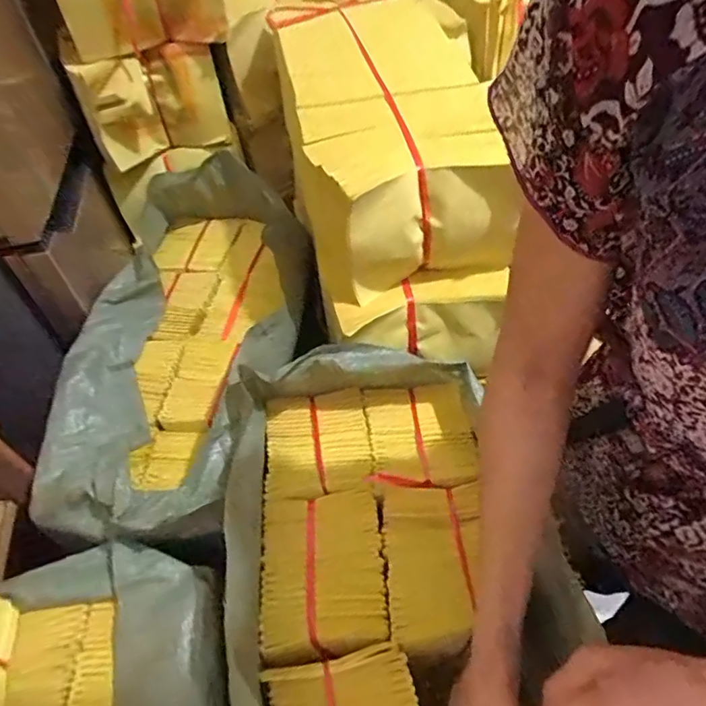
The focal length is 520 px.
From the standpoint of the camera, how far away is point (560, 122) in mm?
234

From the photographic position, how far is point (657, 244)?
0.751 ft

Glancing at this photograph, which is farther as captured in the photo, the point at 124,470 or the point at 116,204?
the point at 116,204

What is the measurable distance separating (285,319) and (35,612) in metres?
0.389

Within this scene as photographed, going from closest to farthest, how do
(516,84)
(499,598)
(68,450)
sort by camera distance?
(516,84)
(499,598)
(68,450)

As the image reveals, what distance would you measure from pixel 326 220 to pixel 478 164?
321 mm

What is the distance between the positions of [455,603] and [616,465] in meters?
0.190

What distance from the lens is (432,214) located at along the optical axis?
1.935ft

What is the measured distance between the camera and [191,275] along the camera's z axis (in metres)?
0.809

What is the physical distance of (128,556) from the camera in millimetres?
510

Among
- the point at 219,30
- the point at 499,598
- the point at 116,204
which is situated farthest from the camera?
the point at 116,204

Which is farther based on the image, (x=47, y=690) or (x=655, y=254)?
(x=47, y=690)

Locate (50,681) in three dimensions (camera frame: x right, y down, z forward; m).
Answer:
(-0.269, 0.292, 0.466)

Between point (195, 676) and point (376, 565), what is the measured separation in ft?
0.589

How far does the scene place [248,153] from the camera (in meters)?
1.014

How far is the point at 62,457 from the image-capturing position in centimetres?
60.9

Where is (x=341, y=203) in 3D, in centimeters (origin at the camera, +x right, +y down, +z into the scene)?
(-1.9, -23.9, 83.7)

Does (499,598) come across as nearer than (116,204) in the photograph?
Yes

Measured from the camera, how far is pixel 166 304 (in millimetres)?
776

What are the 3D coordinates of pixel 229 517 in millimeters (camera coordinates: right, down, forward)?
(-106, 141, 448)

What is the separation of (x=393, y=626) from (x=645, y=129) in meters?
0.429

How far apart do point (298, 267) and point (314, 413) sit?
272 millimetres

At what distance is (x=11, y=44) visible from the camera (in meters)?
0.719
